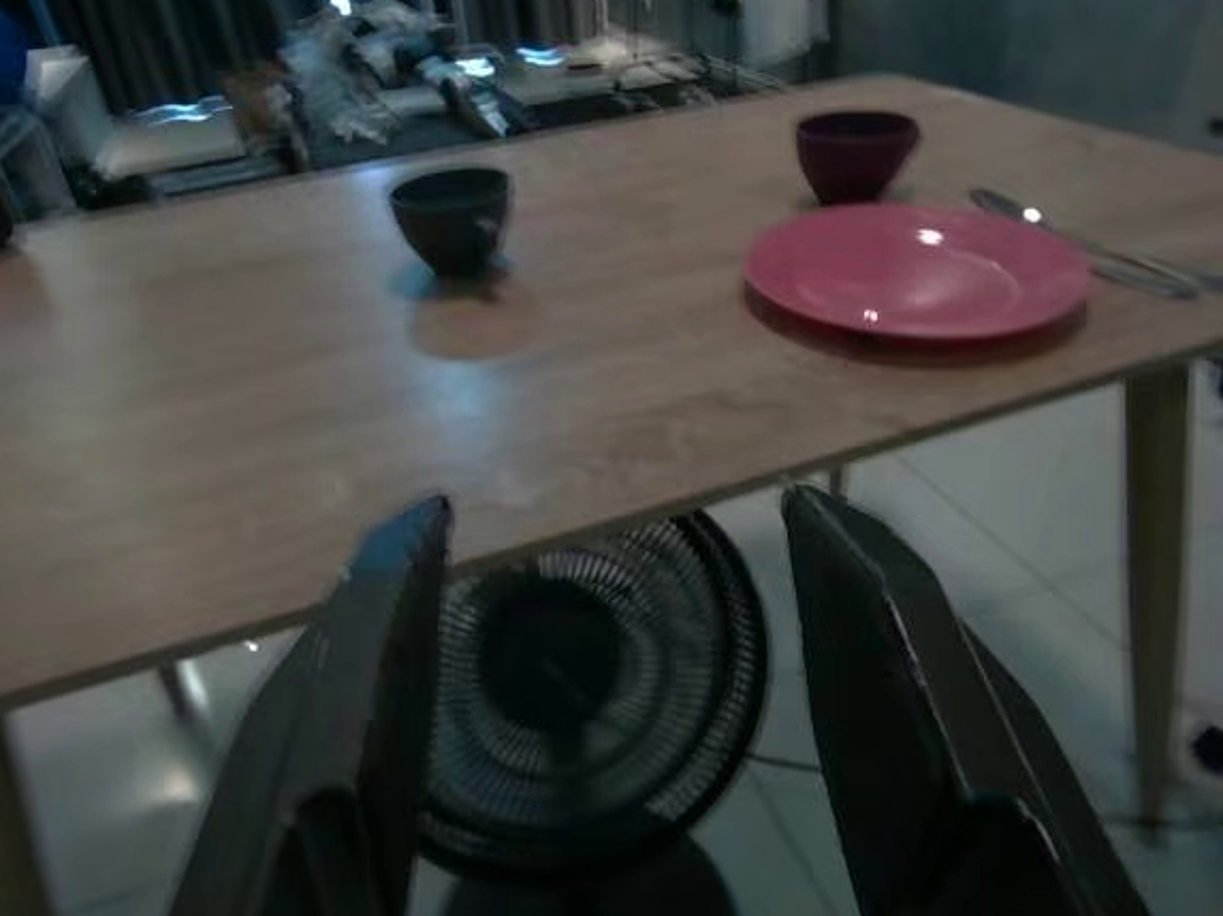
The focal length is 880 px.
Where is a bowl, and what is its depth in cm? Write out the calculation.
Pixel: (451, 216)
Opposite edges: (398, 223), (506, 223)
Size in the image = 506 - 398 = 108 px
Actual size ≈ 7.8 cm
Depth = focal length · actual size / size in the image = 880 · 7.8 / 108 = 63.6 cm
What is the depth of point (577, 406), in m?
0.490
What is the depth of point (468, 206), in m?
0.606
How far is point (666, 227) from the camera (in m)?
0.706
